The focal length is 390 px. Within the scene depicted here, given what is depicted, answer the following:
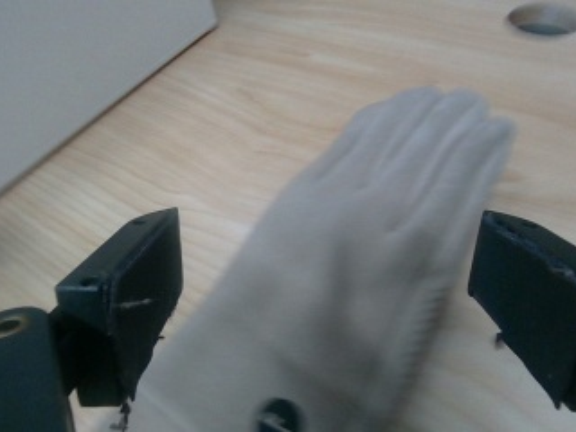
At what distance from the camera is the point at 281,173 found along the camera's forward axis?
22.7cm

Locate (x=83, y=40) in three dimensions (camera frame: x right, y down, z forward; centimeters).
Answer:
(-13.4, -11.5, 25.4)

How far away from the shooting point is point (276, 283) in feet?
0.565

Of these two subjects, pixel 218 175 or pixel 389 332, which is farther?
pixel 218 175

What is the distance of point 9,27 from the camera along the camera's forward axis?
0.217 m

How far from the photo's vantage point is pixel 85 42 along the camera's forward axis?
10.04 inches

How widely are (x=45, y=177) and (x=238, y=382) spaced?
197 mm

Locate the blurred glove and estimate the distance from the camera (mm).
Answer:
(357, 278), 168 mm

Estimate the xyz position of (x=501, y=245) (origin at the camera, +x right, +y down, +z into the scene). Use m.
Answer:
(0.047, 0.007, 0.085)

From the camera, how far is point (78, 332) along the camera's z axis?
6.7 centimetres

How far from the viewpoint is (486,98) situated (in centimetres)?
24.3

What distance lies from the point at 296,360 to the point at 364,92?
0.610 ft

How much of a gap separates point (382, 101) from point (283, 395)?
0.621 ft

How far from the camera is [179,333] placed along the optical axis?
0.165 m

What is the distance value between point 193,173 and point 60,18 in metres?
0.126

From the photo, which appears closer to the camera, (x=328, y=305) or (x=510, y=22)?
(x=328, y=305)

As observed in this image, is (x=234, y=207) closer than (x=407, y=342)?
No

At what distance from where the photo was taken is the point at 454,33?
0.292 metres
